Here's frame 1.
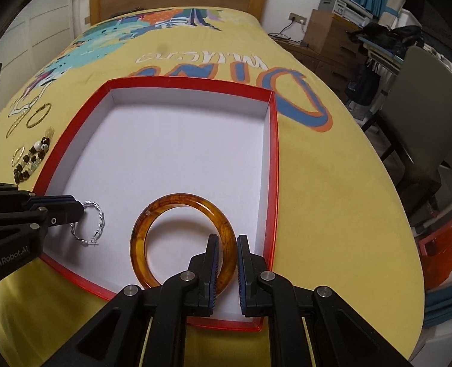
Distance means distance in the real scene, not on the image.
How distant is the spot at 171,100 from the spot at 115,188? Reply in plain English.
It comes to 120 mm.

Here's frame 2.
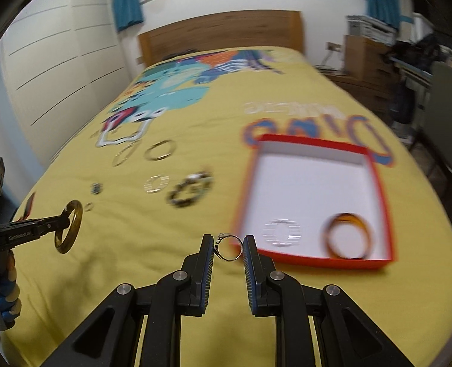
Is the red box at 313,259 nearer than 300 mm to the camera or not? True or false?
True.

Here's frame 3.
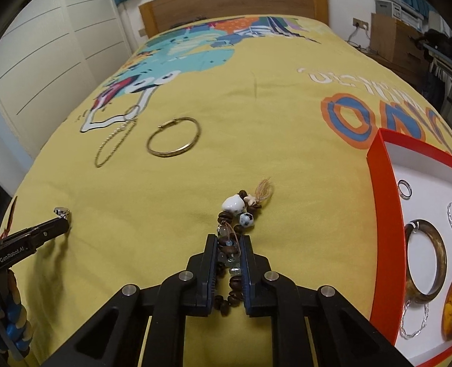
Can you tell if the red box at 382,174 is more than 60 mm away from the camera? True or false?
True.

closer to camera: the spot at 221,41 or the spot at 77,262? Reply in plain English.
The closer one is the spot at 77,262.

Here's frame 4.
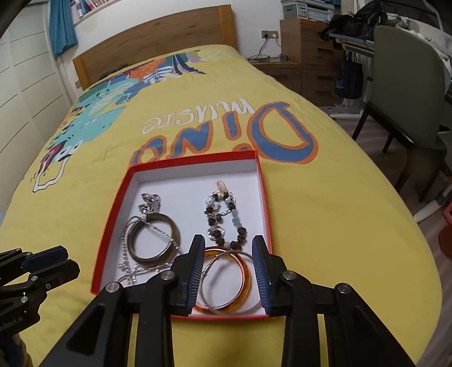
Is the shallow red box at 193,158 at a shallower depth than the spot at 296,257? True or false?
False.

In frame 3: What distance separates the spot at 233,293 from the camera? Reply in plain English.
99 mm, roughly.

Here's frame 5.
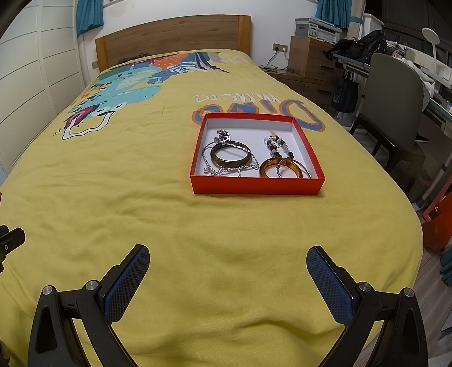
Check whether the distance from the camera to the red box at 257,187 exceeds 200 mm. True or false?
True.

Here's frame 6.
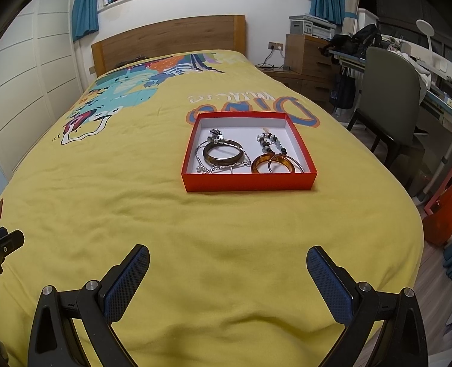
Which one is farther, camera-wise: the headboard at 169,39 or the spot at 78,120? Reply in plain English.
I think the headboard at 169,39.

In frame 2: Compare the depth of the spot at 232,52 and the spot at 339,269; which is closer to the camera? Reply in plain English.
The spot at 339,269, it seems.

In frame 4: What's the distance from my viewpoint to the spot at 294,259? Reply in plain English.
Maybe 178 mm.

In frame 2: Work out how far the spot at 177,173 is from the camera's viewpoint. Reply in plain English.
Somewhere near 328 mm.

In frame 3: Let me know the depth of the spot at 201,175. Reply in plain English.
165 mm.

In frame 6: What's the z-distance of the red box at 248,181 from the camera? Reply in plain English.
It's 267 mm away.

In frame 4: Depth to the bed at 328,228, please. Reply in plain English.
197 mm, roughly.

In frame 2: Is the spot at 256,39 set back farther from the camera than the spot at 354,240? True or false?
True.

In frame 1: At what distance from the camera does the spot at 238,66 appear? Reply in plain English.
295 mm or so.

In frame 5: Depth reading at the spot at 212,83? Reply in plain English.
726 mm or so.

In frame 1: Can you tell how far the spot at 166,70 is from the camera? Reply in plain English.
It's 263 mm away.

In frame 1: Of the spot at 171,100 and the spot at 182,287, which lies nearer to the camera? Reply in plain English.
That would be the spot at 182,287.

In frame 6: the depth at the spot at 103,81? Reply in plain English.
The depth is 1126 mm.

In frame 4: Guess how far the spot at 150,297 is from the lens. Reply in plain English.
59 mm, roughly.

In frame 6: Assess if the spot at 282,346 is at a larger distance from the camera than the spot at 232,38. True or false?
False.

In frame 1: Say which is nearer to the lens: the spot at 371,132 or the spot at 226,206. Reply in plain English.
Closer: the spot at 226,206

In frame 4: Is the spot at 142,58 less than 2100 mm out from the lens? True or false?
True.

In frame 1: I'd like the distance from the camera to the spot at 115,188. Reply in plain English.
I'd say 141 mm.

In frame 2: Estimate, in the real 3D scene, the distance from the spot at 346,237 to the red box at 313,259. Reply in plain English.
Estimated: 74 mm.

